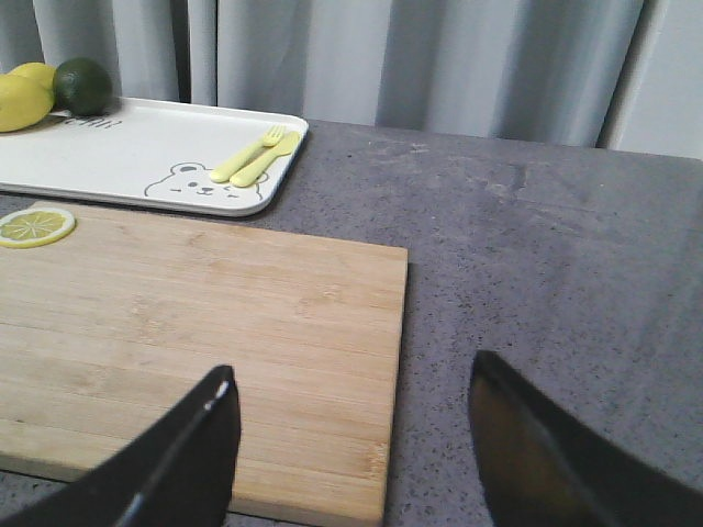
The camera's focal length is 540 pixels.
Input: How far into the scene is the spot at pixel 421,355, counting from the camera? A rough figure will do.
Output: I'd estimate 36 centimeters.
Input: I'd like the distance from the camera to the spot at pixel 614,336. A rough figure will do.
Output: Roughly 39 centimeters from the viewpoint.
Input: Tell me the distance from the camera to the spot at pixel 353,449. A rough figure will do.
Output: 28 centimeters or so.
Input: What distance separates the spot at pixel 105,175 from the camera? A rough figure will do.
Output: The camera is 55 centimeters from the spot at pixel 105,175.
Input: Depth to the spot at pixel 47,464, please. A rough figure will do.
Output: Estimated at 27 centimeters.
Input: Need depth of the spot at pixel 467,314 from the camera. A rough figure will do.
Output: Maybe 40 centimeters.
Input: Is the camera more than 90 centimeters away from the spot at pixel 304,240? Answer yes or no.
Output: no
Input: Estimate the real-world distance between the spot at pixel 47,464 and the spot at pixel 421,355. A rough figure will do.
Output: I'd say 22 centimeters.
